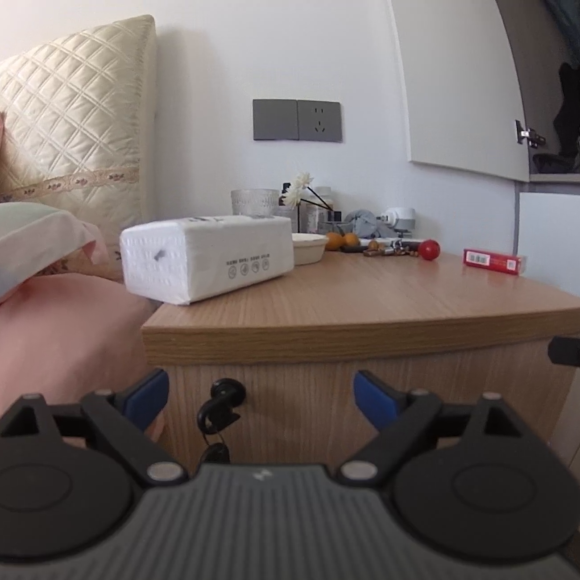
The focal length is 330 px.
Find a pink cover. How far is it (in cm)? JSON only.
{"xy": [65, 337], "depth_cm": 26.4}
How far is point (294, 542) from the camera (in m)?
0.041
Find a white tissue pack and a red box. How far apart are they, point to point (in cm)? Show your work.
White tissue pack: at (186, 260), depth ≈ 21.3 cm
Red box: at (479, 258), depth ≈ 36.3 cm
Offset in the image plane ≈ 33.1 cm
Depth offset = 36.3 - 21.3 = 15.0 cm
Distance = √(offset in the image plane² + depth offset²) = √(33.1² + 15.0²) = 36.3 cm
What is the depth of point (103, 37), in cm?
39.9
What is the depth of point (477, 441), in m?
0.061
